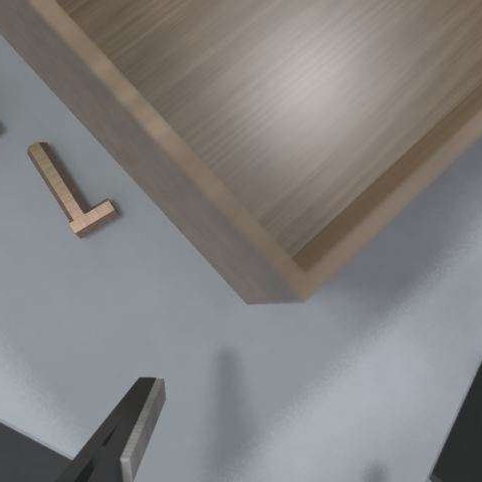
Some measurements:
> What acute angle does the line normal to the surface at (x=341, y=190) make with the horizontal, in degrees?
90 degrees
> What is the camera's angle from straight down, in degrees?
7 degrees
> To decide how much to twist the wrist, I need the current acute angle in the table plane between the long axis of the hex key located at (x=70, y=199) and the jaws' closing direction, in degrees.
56 degrees
